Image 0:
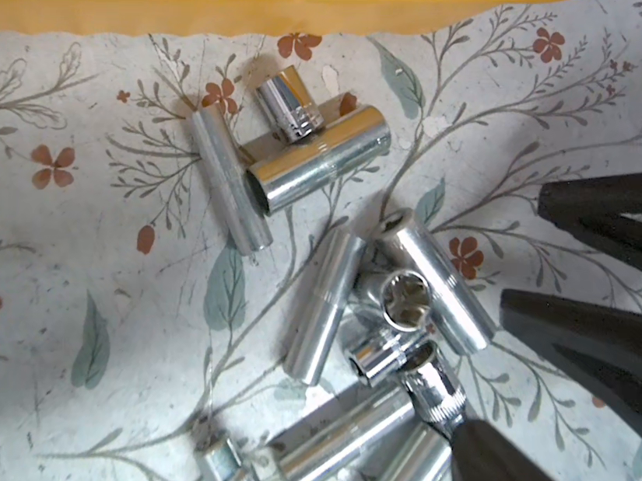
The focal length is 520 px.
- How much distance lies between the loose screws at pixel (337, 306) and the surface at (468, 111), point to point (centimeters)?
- 8.4 centimeters
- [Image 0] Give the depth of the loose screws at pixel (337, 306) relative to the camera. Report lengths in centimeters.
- 18.0 centimeters
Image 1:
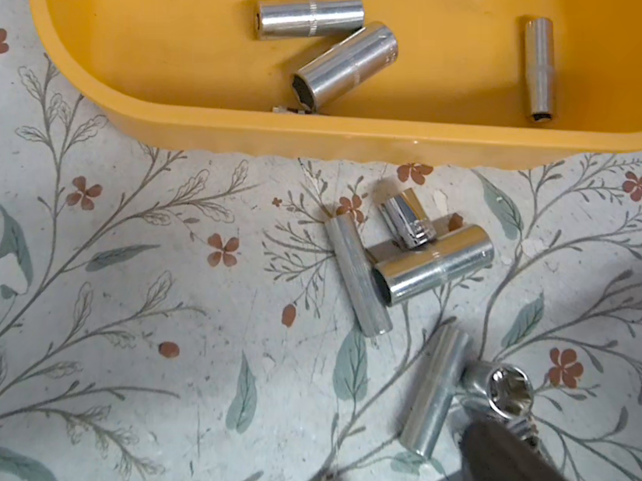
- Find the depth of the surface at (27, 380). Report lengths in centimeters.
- 19.2 centimeters
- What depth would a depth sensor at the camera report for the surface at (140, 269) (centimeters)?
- 20.8 centimeters
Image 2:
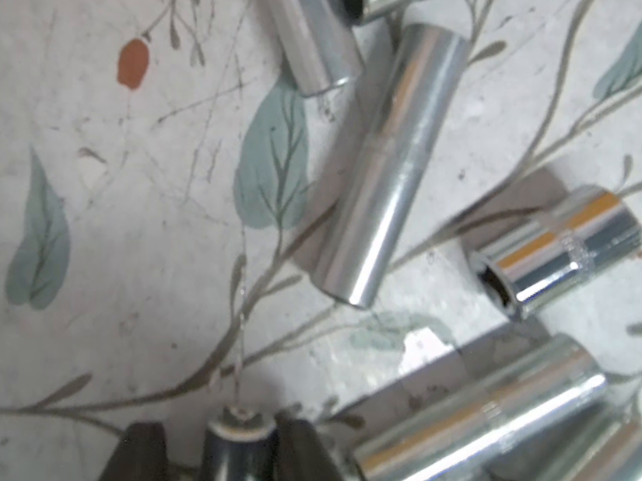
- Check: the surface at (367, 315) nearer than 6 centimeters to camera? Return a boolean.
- false
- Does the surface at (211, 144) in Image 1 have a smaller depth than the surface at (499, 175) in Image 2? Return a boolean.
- false
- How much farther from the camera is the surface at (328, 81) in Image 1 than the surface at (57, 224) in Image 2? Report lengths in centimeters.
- 13.5 centimeters
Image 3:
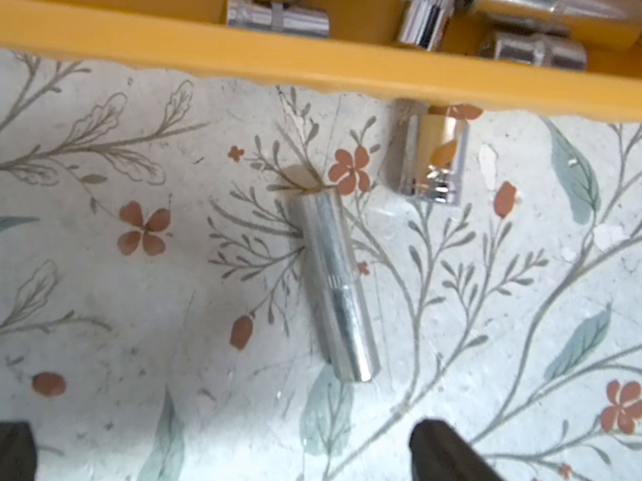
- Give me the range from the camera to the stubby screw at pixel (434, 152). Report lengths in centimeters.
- 14.8 centimeters
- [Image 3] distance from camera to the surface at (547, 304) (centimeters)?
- 16.3 centimeters
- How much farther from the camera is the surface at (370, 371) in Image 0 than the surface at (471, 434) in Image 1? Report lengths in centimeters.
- 7.4 centimeters
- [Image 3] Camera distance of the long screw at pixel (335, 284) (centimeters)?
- 14.0 centimeters
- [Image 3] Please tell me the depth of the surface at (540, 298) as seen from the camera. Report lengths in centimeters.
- 16.2 centimeters
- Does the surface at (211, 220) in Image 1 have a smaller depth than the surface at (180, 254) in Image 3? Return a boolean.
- false
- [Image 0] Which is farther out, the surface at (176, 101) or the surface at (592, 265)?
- the surface at (592, 265)
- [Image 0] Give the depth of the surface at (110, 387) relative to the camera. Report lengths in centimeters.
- 16.0 centimeters
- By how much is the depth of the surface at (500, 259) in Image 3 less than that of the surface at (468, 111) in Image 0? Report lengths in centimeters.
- 4.3 centimeters
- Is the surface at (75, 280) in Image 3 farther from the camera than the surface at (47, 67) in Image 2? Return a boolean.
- true
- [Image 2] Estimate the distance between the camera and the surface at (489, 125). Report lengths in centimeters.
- 10.3 centimeters
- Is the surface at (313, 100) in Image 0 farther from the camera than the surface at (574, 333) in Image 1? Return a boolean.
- false
